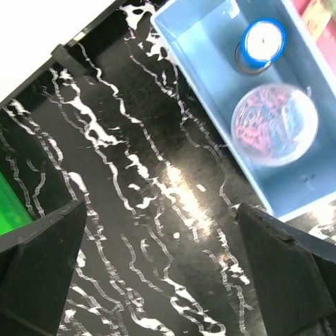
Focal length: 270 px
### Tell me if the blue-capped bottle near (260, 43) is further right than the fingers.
yep

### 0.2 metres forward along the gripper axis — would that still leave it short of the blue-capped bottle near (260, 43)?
nope

